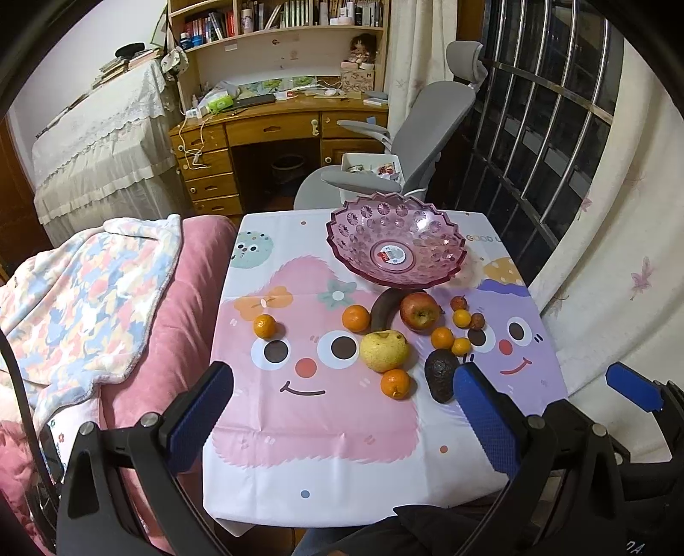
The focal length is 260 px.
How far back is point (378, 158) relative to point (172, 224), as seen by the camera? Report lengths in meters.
About 0.293 m
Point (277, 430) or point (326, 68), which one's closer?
Point (277, 430)
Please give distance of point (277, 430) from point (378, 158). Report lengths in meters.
About 1.114 m
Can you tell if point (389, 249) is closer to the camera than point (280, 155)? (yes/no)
Yes
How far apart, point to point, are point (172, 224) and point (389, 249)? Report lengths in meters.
About 0.750 m
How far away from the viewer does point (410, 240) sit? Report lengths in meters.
About 0.572 m
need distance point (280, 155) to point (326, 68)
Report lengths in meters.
About 0.705 m
